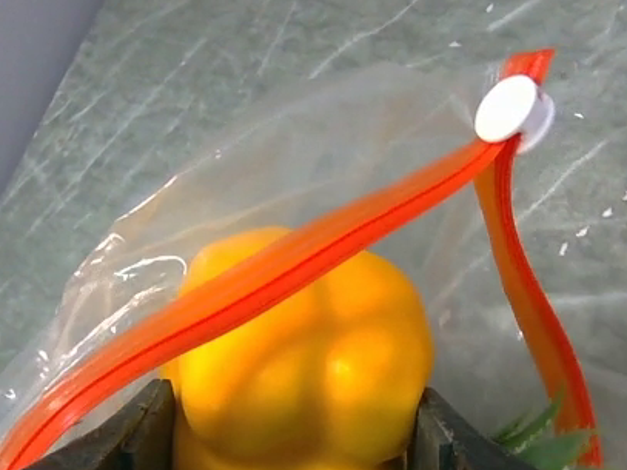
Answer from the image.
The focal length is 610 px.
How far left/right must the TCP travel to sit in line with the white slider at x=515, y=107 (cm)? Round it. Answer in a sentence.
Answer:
With respect to the gripper tips, the lateral displacement of the white slider at x=515, y=107 is 5 centimeters right.
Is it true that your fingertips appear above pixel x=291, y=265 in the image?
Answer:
No.
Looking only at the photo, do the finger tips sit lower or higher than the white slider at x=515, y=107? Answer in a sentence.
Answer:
The finger tips are lower in the photo.
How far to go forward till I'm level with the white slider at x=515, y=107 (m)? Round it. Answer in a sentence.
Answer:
The axial distance from the jaws to the white slider at x=515, y=107 is 0.05 meters.
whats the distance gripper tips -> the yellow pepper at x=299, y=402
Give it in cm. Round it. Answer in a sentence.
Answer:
The distance separating the yellow pepper at x=299, y=402 from the fingertips is 2 centimeters.
